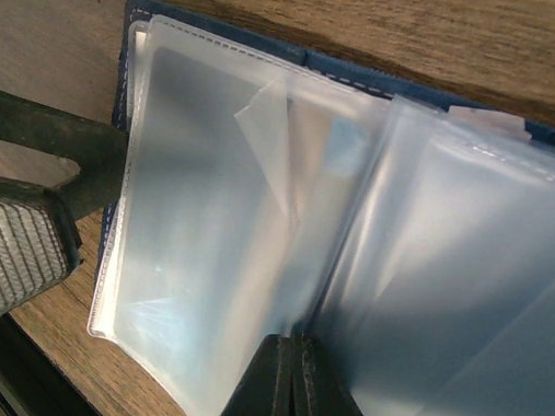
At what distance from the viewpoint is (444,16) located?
0.071 m

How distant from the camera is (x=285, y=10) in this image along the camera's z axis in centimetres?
8.8

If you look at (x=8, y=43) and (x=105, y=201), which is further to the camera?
(x=8, y=43)

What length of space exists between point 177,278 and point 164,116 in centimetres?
4.3

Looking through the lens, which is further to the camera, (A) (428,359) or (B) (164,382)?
(B) (164,382)

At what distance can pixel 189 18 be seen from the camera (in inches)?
3.98

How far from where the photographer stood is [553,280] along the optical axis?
0.065m

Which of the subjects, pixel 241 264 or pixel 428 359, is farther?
pixel 241 264

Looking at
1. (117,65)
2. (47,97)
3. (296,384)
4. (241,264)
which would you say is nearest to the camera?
(296,384)

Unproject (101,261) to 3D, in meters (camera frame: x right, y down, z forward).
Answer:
(-0.056, 0.017, 0.137)

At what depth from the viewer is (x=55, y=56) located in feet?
0.457

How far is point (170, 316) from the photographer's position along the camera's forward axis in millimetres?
121

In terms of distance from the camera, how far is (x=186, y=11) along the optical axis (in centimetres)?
10.2

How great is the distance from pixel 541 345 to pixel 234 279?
0.063 m

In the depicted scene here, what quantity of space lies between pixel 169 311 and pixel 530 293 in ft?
0.295

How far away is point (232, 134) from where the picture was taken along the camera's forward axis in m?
0.095

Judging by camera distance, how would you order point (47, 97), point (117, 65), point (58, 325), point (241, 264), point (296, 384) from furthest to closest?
point (58, 325)
point (47, 97)
point (117, 65)
point (241, 264)
point (296, 384)

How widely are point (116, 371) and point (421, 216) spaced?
12.8 cm

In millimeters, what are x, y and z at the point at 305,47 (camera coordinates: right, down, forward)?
(6, -33, 87)

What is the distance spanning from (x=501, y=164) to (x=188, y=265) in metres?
0.077

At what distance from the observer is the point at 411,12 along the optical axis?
0.074 meters

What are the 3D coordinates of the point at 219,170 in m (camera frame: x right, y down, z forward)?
(-0.013, -0.009, 0.099)

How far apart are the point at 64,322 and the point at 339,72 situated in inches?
5.84
